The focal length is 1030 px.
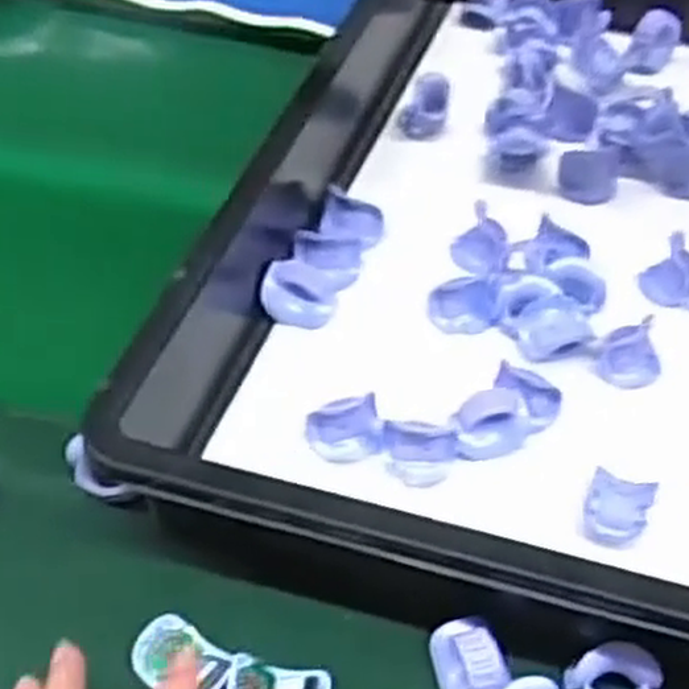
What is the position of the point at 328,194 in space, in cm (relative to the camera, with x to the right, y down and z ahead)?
(-0.9, -8.8, 64.5)

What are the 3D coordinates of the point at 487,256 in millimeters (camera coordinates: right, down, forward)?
(82, -49, 600)

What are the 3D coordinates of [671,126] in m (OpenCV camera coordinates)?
(0.204, -0.134, 0.659)

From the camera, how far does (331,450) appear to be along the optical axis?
513 mm

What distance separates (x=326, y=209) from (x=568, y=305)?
0.537 feet

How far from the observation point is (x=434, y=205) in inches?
25.84

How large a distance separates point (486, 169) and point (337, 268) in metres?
0.135

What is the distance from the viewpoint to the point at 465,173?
681 millimetres

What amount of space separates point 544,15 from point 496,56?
0.151 ft

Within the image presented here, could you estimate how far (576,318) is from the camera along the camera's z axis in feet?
1.847

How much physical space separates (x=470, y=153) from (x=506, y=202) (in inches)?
1.91

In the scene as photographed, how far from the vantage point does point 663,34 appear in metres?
0.750

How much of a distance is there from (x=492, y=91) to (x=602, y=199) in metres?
0.127

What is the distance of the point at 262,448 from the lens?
52.2 cm

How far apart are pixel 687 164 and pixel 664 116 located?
3.3cm

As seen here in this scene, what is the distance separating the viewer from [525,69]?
71.6 centimetres

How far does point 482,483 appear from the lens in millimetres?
510

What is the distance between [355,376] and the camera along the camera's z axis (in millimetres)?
571
